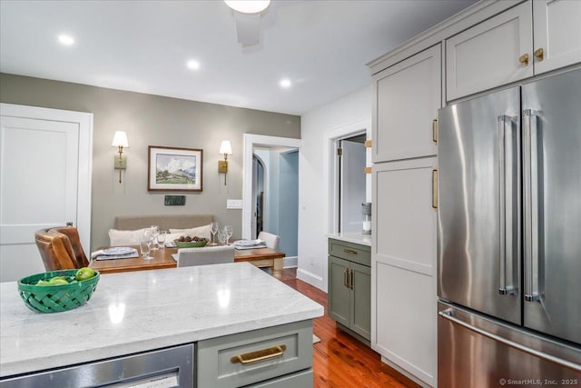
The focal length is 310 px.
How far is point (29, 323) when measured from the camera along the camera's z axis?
0.89 m

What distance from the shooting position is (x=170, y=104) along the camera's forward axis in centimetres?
399

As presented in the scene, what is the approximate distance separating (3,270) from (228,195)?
8.25 feet

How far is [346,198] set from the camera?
4.14 meters

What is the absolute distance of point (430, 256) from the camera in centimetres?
192

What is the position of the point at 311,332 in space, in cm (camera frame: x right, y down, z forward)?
(7, 46, 104)

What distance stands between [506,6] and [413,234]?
1322 mm

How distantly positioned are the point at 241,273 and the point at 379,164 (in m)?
1.39

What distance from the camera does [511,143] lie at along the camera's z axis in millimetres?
1438

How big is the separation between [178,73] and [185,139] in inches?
40.6

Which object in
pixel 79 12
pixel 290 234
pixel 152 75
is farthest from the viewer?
pixel 290 234

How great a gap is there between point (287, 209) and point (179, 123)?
2.40 meters

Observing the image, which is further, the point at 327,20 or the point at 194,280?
the point at 327,20

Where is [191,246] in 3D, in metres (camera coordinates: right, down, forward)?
(-0.84, 0.44, 2.62)

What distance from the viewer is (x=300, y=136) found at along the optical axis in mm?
4852

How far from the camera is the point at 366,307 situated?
2559mm

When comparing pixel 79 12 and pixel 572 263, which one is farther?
pixel 79 12

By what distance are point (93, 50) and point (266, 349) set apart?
2988 millimetres

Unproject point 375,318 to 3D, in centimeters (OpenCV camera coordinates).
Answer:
(65, 95, 238)

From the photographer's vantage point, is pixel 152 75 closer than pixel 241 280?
No

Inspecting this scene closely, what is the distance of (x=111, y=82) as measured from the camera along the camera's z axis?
3.47 metres

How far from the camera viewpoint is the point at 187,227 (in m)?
3.97

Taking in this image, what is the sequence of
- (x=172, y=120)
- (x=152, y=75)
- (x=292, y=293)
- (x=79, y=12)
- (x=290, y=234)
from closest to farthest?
1. (x=292, y=293)
2. (x=79, y=12)
3. (x=152, y=75)
4. (x=172, y=120)
5. (x=290, y=234)
